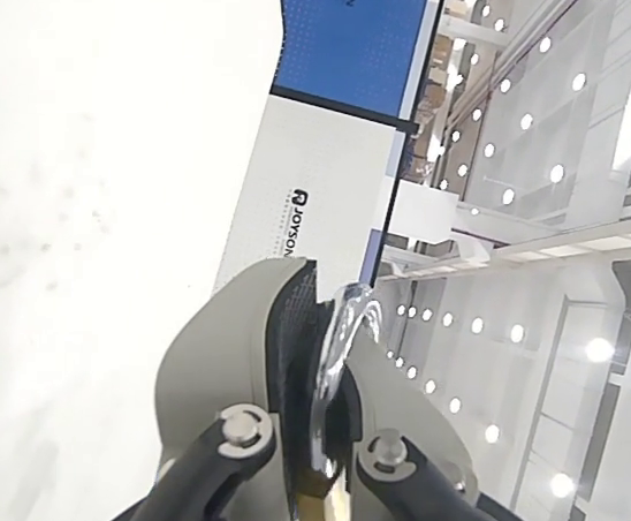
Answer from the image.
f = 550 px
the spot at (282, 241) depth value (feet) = 9.4
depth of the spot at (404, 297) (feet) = 26.0
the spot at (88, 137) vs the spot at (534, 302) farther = spot at (534, 302)
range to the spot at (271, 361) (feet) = 0.4
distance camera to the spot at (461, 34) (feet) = 23.5
